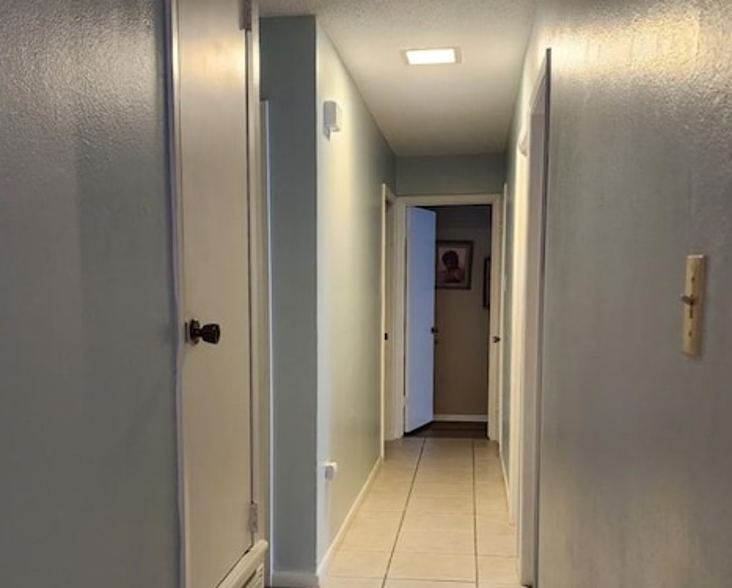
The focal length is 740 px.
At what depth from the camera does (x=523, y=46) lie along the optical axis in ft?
10.9

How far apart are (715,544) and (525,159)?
2733mm

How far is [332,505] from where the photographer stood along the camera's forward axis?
340cm

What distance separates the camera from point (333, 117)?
10.6 ft

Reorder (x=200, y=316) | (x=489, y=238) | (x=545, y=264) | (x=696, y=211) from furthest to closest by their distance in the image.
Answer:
(x=489, y=238) → (x=545, y=264) → (x=200, y=316) → (x=696, y=211)

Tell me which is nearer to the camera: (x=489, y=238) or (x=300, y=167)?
(x=300, y=167)

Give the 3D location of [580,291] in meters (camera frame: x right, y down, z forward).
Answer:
(0.48, 0.00, 1.68)

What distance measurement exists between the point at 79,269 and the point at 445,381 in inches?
236

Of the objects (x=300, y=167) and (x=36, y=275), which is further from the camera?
(x=300, y=167)

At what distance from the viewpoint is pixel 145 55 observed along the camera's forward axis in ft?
4.89

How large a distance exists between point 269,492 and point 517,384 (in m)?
1.32

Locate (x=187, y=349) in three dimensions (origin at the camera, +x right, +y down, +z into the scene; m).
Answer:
(-0.40, 0.13, 1.65)

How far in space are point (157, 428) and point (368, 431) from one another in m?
3.13

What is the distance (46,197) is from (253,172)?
1067mm

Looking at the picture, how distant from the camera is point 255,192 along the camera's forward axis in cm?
219

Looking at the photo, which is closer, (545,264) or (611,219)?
(611,219)

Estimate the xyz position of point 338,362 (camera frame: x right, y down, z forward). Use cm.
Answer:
(-13, 33, 358)

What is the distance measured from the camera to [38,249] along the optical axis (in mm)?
1120

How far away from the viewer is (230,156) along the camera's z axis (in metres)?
1.97

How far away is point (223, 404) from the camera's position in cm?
191

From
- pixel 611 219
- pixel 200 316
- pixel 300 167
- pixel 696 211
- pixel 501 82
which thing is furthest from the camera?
pixel 501 82

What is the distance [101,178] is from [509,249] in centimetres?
377

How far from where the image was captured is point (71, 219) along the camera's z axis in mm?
1217
